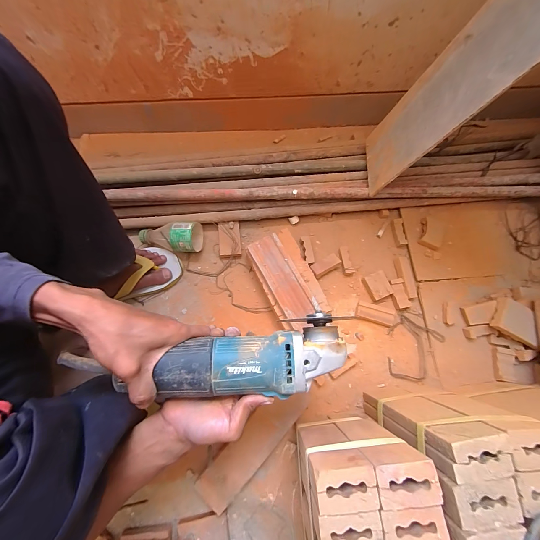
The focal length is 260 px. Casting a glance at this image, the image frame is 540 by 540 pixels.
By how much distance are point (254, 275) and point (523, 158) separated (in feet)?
2.279

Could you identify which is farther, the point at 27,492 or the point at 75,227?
the point at 75,227

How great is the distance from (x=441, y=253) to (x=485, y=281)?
108 mm

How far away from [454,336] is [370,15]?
2.008ft

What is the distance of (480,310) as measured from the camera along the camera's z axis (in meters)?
0.518

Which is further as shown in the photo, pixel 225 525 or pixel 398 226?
pixel 398 226

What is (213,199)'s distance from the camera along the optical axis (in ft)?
1.734

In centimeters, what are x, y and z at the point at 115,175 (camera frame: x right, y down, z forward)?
(-32.2, -19.8, 53.7)

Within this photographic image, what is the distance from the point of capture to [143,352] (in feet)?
0.815

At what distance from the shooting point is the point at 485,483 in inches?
10.20

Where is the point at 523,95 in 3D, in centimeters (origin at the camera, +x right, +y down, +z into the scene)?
(61.5, -42.3, 62.4)

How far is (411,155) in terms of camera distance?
1.409 ft

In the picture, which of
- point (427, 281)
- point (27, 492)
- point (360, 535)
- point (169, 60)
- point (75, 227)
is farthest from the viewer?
point (427, 281)

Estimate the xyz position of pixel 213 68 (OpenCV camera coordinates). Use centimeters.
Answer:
(-10.9, -39.0, 49.8)

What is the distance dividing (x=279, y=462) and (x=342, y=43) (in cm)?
77.3

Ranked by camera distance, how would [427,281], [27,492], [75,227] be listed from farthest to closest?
1. [427,281]
2. [75,227]
3. [27,492]

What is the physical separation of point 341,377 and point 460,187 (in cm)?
48.1

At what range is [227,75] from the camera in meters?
0.513

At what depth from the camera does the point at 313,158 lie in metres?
0.590

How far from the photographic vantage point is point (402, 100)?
47.2 cm

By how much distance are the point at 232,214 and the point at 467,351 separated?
1.823 ft

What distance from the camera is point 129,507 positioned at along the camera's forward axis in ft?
1.422
